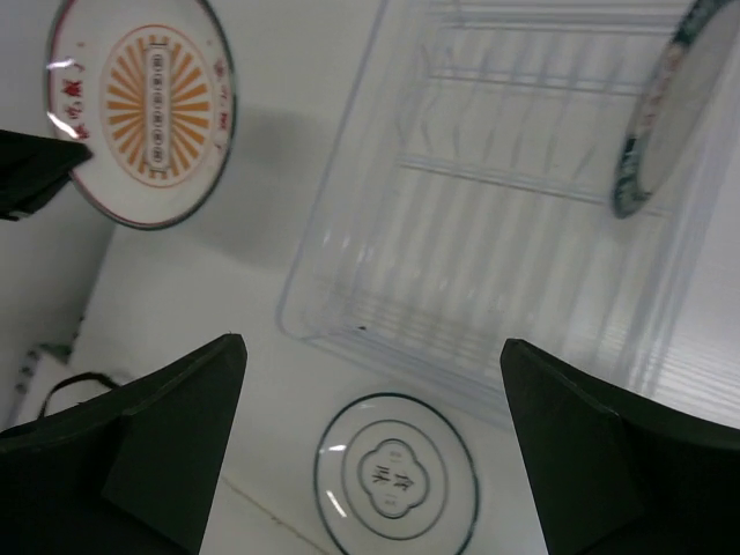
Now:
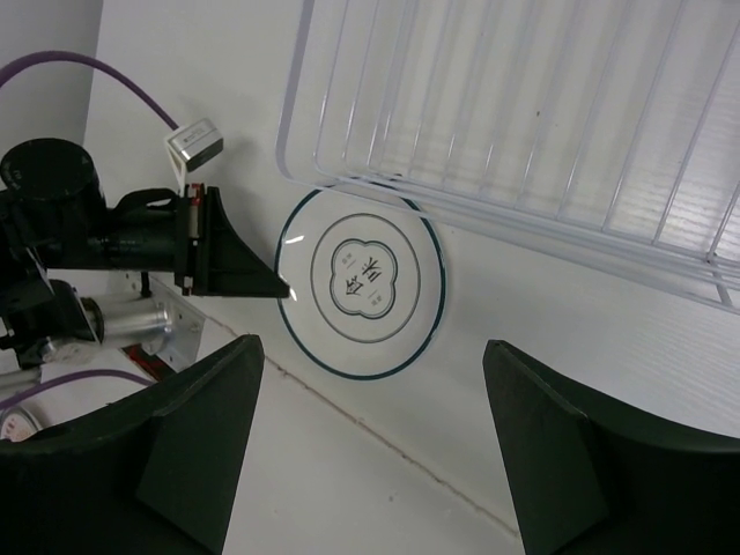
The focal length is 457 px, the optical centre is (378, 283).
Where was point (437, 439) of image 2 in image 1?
out of view
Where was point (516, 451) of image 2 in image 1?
on the gripper
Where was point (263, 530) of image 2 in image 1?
out of view
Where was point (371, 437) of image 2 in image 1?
out of view
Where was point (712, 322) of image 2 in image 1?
hidden
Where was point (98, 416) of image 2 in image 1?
on the gripper
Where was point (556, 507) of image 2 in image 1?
on the gripper
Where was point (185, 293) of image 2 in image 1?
hidden
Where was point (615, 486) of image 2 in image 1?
on the gripper
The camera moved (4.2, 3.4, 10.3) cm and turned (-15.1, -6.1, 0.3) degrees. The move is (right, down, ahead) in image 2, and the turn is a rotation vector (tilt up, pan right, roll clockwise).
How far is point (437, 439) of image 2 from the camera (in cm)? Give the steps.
In image 1: out of view, so can't triangulate
Depth by eye ≈ 39.2 cm
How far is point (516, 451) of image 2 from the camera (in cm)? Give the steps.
In image 1: it moves with the camera, so can't triangulate
Depth by eye ≈ 11.5 cm
